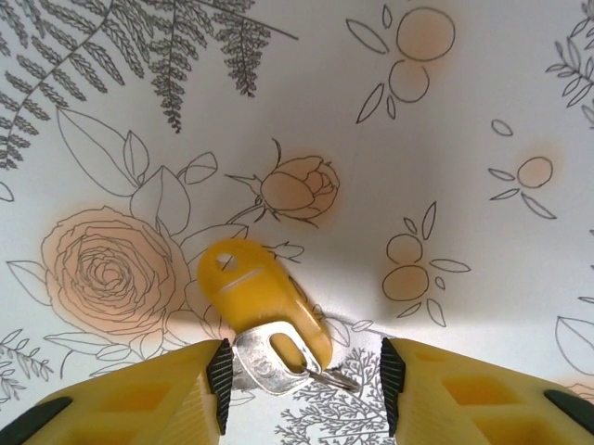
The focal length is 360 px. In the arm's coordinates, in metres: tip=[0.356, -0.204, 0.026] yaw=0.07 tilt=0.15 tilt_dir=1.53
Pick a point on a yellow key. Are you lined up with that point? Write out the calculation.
Yellow key: at (246, 285)
Going straight down, the gripper lands at: (306, 335)
Offset right in the picture: about -0.016 m
Offset up in the picture: about 0.016 m
Picture right, in the arm's axes = (cos(yaw), sin(yaw)) = (cos(0.07), sin(0.07)) = (0.998, 0.070)
Picture up, in the arm's axes = (-sin(yaw), cos(yaw)) = (-0.070, 0.998)
Move = offset right * picture right + offset up * picture up = -0.016 * (0.998, 0.070) + 0.016 * (-0.070, 0.998) = (-0.017, 0.015) m
Target = tip + move = (0.356, -0.204) + (-0.017, 0.015) = (0.339, -0.189) m
Distance to move = sqrt((-0.017)^2 + 0.015^2) = 0.023 m
Lined up (within 0.02 m)? 0.023 >= 0.02, so no
